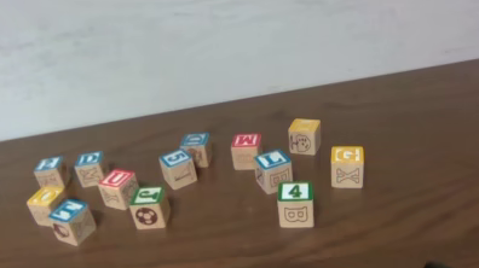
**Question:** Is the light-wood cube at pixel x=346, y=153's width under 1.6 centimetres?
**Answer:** No

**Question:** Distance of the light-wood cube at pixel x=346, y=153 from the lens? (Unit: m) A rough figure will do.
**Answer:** Somewhere near 0.38 metres.

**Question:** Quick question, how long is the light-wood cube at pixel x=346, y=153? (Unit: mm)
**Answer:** Around 40 millimetres long.

